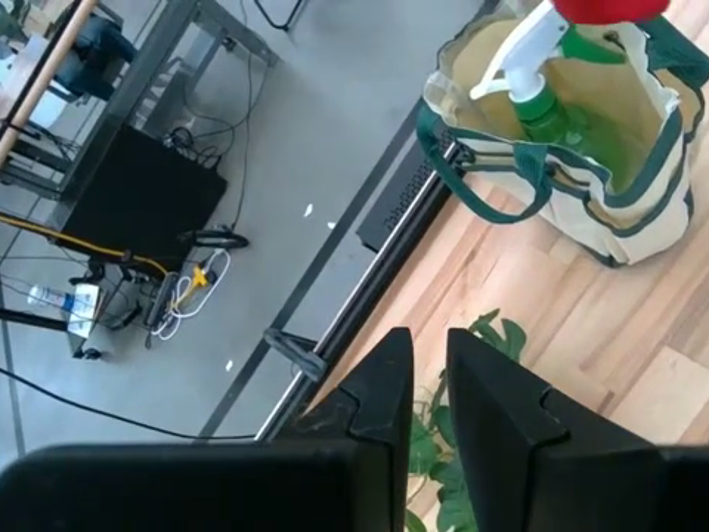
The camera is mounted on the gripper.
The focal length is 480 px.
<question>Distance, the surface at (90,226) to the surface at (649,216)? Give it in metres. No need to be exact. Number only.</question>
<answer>2.25</answer>
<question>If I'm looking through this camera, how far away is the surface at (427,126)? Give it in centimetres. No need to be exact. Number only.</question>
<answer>36</answer>
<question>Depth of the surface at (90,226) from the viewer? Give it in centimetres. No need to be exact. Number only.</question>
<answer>211</answer>
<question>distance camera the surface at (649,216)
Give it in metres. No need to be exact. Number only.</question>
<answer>0.28</answer>
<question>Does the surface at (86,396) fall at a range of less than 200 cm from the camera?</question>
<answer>no</answer>
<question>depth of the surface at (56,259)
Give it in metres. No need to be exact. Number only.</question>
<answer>3.09</answer>
